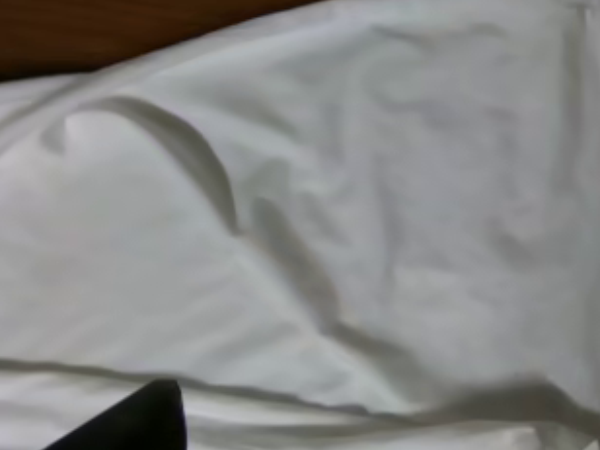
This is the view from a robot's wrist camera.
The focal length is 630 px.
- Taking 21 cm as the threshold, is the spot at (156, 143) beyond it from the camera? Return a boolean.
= true
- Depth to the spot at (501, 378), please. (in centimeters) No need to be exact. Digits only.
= 31
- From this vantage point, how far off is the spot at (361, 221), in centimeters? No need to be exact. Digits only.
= 33
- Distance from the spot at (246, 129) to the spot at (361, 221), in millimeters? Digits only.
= 79
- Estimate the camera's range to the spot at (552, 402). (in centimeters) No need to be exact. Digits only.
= 30
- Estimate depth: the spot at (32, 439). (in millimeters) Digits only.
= 398
